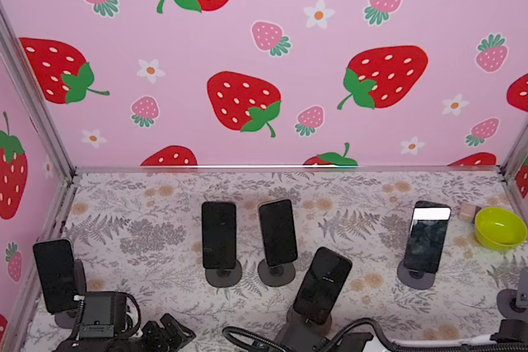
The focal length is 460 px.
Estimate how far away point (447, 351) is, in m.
0.533
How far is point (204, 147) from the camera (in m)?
1.234
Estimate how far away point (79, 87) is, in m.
1.076
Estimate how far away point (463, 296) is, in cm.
100.0
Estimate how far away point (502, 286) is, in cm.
101.3
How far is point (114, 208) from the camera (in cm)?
115.8
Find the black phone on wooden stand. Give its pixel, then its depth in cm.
(317, 293), 102.2 cm
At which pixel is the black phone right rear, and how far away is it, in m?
(428, 225), 0.958 m
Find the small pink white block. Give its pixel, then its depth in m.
(467, 211), 1.120 m
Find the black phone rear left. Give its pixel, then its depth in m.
(220, 225), 0.955 m
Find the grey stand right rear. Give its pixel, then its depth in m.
(417, 280), 1.022 m
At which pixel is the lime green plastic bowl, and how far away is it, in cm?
(499, 228), 110.4 cm
